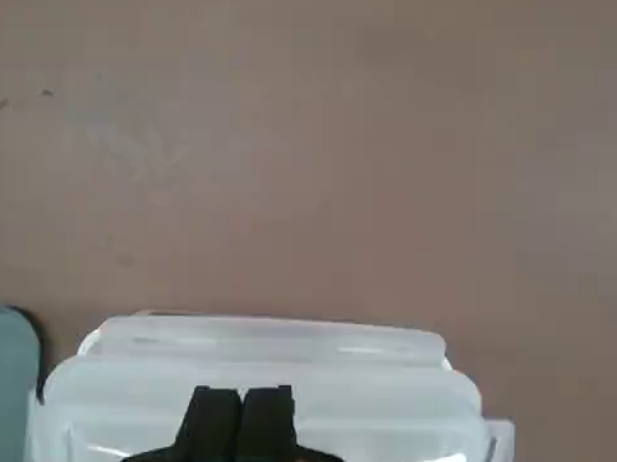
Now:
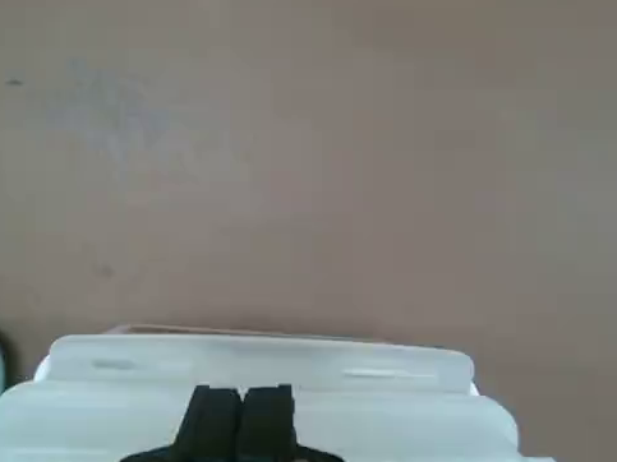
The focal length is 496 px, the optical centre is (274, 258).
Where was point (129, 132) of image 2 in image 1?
[148, 138]
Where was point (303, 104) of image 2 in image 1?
[303, 113]
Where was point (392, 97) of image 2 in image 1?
[382, 107]
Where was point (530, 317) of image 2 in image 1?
[504, 303]
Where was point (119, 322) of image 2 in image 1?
[140, 306]
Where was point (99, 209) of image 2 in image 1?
[121, 208]
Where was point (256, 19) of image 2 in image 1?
[261, 37]
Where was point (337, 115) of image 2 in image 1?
[333, 123]
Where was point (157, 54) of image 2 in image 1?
[173, 68]
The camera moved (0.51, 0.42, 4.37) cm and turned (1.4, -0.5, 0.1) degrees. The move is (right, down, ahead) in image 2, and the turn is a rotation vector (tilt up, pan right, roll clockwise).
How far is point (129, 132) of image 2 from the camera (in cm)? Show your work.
In image 1: (148, 138)
Lens distortion: small
Corrected for the turn = (148, 138) rotated by (-1.4, 0.5, -0.1) degrees = (153, 151)
Shift in x = 153 - 129 = 24 px
Pixels from centre = 153 - 274 = -121 px
Depth = (focal length × move right - pixels from centre × move ahead) / shift = (496 × 0.51 - (-121) × 4.37) / 24 = (252.96 - (-528.77)) / 24 = 781.73 / 24 = 32.6 cm
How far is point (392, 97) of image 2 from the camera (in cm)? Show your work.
In image 1: (382, 107)
Lens distortion: small
Corrected for the turn = (382, 107) rotated by (-1.4, 0.5, -0.1) degrees = (386, 120)
Shift in y = 120 - 97 = 23 px
Pixels from centre = 120 - 258 = -138 px
Depth = (focal length × move down - pixels from centre × move ahead) / shift = (496 × 0.42 - (-138) × 4.37) / 23 = (208.32 - (-603.06)) / 23 = 811.38 / 23 = 35.3 cm
